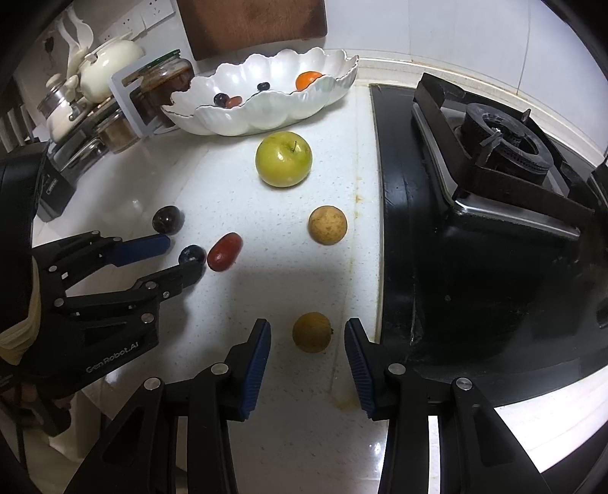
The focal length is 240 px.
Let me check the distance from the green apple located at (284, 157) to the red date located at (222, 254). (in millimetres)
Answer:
87 mm
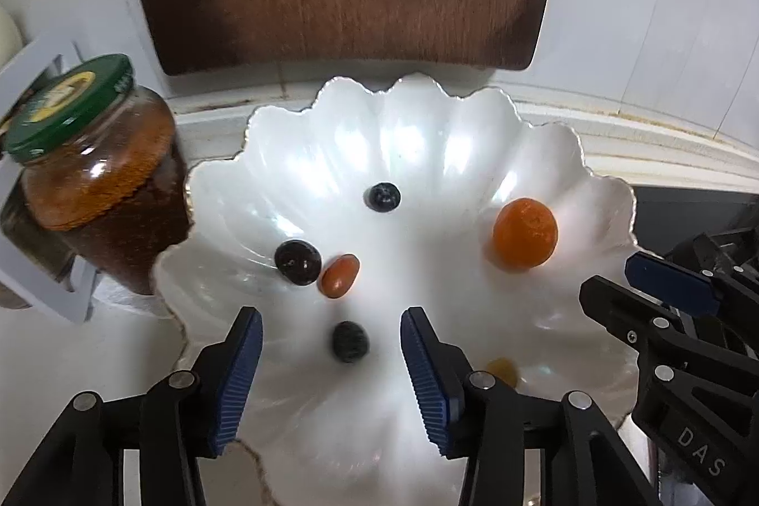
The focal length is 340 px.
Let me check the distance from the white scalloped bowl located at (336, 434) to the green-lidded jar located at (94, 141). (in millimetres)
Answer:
183 mm
